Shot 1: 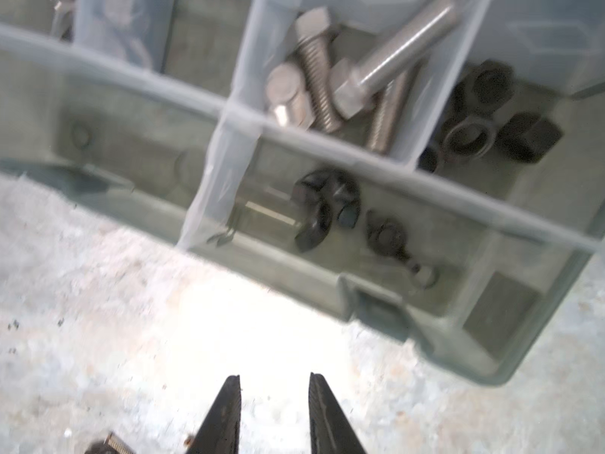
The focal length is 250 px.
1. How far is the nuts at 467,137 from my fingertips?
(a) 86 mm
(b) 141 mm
b
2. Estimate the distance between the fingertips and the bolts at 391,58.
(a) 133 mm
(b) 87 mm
a
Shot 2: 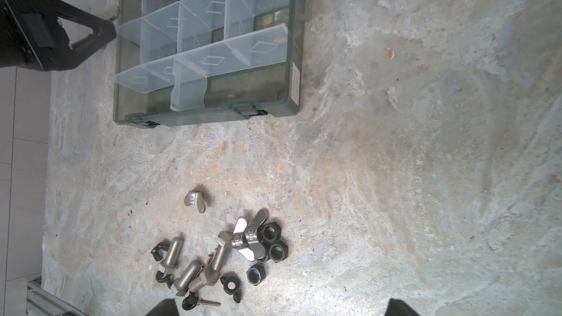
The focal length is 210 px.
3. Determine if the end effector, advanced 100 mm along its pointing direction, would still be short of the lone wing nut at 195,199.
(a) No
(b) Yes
b
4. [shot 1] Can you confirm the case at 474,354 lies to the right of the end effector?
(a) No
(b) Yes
b
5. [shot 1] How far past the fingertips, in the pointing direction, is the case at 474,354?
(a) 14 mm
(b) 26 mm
b
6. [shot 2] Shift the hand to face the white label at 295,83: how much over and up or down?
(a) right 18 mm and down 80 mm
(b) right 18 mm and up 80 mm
b
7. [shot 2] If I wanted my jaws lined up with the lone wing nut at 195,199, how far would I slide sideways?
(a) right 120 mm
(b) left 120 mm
b
